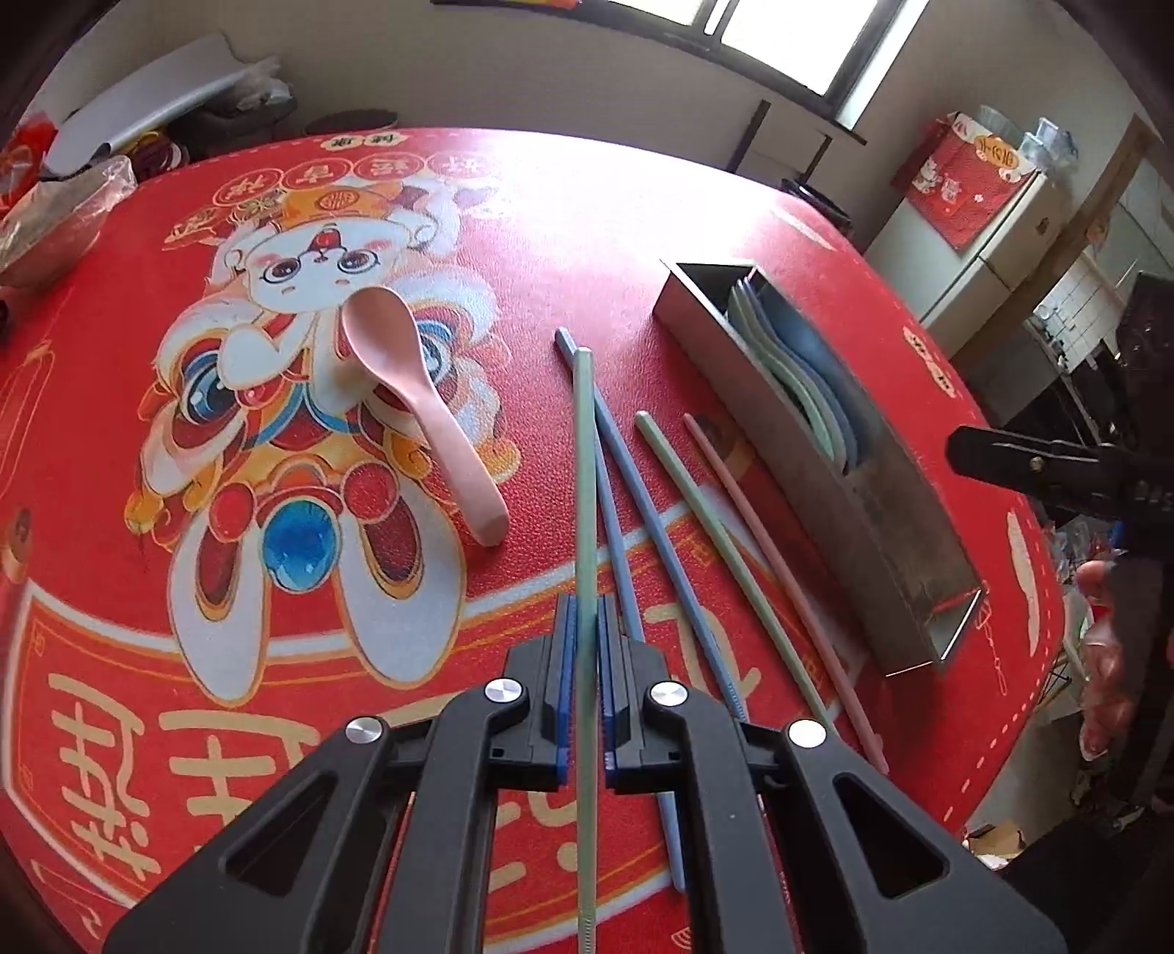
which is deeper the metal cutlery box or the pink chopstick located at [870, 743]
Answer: The metal cutlery box.
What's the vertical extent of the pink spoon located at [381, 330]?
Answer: 20 millimeters.
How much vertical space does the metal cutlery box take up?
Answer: 40 millimeters.
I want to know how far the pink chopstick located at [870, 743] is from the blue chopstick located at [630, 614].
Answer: 146 millimeters.
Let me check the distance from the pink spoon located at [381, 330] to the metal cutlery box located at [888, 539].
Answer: 318 millimeters.
